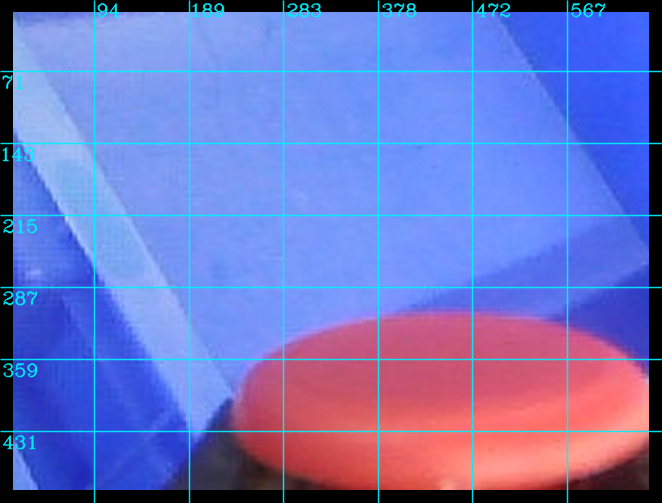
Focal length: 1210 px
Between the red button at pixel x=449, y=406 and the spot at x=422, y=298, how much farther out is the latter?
About 487 mm
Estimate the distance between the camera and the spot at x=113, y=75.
About 533 mm
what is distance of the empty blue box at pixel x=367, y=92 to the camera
About 617 mm
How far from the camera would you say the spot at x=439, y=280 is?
About 582 mm
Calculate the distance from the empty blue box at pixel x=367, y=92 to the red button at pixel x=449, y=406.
About 541 mm
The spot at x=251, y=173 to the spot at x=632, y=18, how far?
About 236 mm
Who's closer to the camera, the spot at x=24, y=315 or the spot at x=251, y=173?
The spot at x=24, y=315
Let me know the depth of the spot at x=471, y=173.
About 630 mm
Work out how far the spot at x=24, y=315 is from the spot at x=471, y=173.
About 349 mm
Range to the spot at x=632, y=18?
About 641 mm
